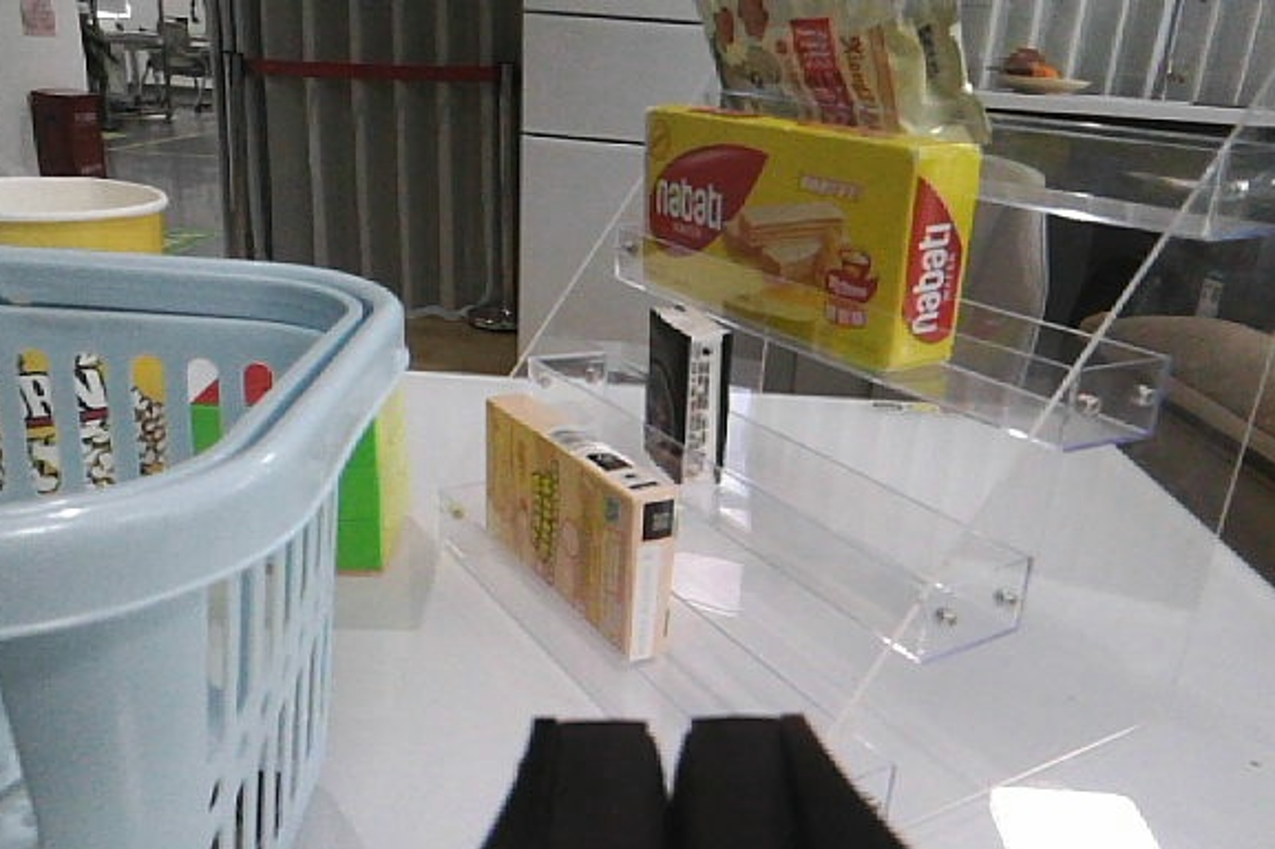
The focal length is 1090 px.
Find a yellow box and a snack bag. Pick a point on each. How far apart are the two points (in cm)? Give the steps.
Yellow box: at (825, 233), depth ≈ 47.2 cm
Snack bag: at (873, 65), depth ≈ 48.2 cm
Offset across the image ≈ 7.9 cm
Depth offset = 48.2 − 47.2 = 1.0 cm
Straight-line distance = √(offset across the image² + depth offset²) = √(7.9² + 1.0²) = 8.0 cm
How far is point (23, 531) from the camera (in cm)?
18.2
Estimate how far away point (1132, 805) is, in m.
0.432
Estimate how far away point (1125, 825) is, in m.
0.421
